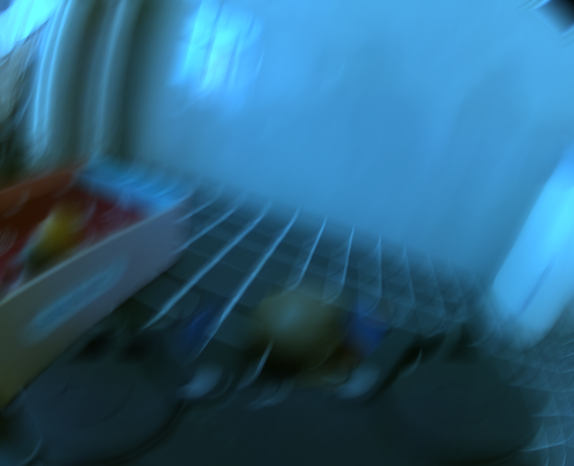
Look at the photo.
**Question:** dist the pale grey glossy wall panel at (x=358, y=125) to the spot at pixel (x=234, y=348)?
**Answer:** 317 mm

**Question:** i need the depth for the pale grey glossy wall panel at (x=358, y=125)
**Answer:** 334 mm

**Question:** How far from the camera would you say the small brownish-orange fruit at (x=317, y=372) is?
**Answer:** 132 mm

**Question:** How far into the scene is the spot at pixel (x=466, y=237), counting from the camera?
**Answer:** 336 mm

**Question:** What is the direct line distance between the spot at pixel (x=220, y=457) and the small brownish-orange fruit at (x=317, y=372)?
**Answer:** 107 mm

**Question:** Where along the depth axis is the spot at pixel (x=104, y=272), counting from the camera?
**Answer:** 140 mm

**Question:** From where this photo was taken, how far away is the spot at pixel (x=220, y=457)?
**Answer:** 35 mm

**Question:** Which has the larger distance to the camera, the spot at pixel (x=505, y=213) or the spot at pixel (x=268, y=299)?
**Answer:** The spot at pixel (x=505, y=213)

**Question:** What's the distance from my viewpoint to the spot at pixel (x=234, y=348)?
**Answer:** 167 mm

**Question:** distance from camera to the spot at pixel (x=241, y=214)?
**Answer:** 352 mm

